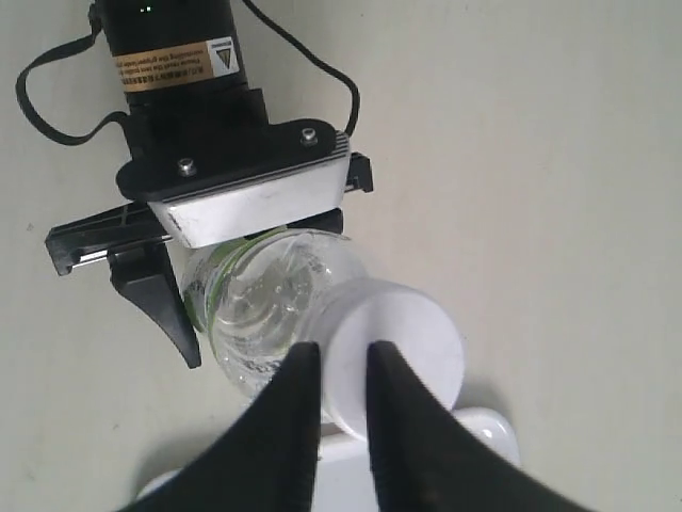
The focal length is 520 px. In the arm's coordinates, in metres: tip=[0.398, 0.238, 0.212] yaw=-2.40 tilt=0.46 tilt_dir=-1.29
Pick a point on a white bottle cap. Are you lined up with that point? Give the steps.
White bottle cap: pixel (363, 312)
Where the gripper would land: (346, 383)
Offset right in the image ~ 0.002 m
Offset up in the image ~ 0.017 m
Image right, in the arm's axes = (cos(yaw), sin(yaw)) = (cos(-2.40), sin(-2.40)) = (-0.737, -0.675)
Image up, in the arm's axes = (-sin(yaw), cos(yaw)) = (0.675, -0.737)
Move = offset right * image right + offset up * image up = 0.002 * (-0.737, -0.675) + 0.017 * (0.675, -0.737) = (0.010, -0.014) m
Target = tip + move = (0.398, 0.238) + (0.010, -0.014) = (0.408, 0.224) m
Length of the move = sqrt(0.010**2 + (-0.014)**2) = 0.017 m
Lined up (within 0.02 m)? 0.017 < 0.02, so yes
